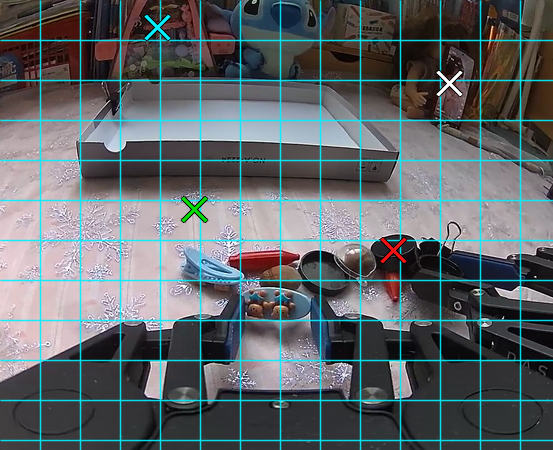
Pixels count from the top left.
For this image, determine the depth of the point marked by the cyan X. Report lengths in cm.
39.1
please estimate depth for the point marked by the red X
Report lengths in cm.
20.5
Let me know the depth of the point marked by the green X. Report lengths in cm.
23.8
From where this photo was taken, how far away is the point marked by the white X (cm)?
49.9
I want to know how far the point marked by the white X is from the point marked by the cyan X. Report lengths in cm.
51.7
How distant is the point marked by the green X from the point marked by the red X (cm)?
14.8
